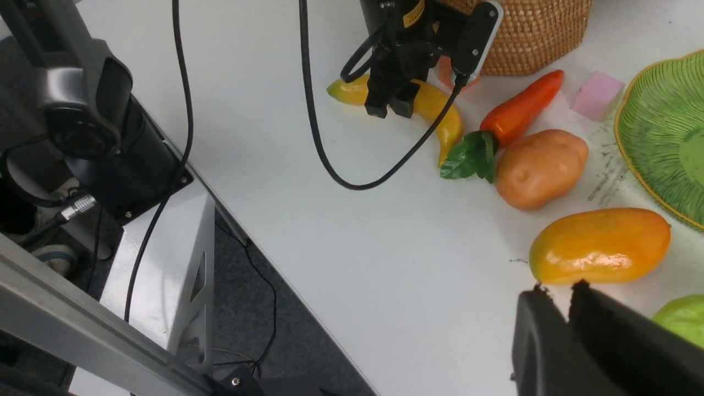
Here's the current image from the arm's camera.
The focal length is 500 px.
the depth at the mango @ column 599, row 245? That's 0.416 m.
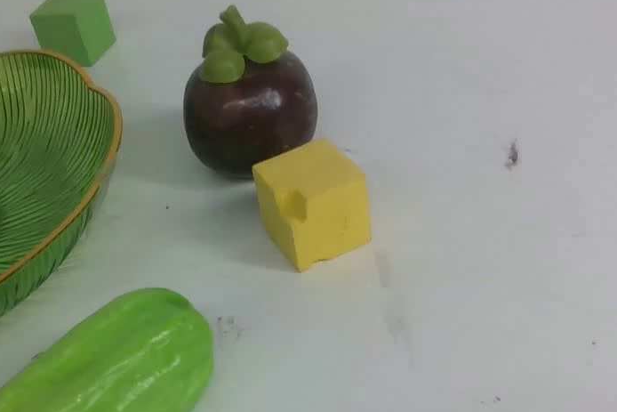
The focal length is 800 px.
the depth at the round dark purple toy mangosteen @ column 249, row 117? That's 0.357 m.
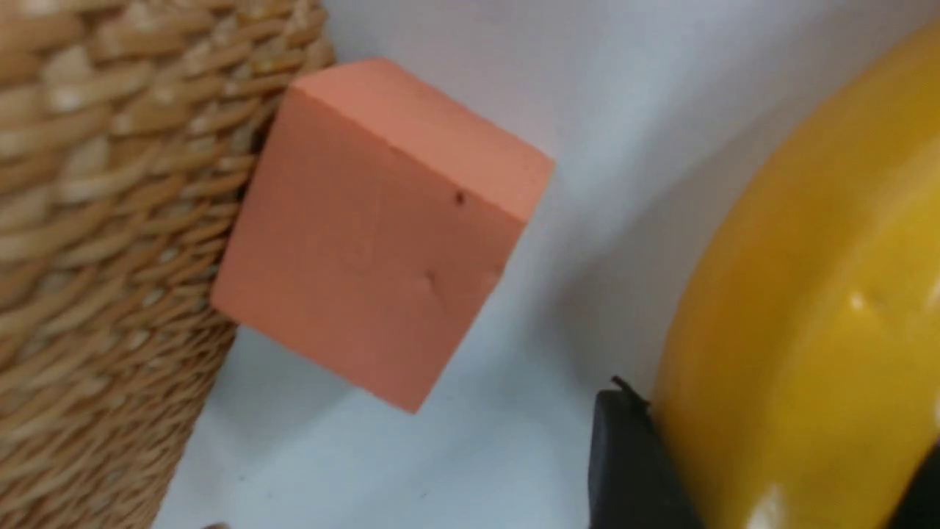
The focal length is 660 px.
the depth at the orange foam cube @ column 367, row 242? That's 0.082 m.
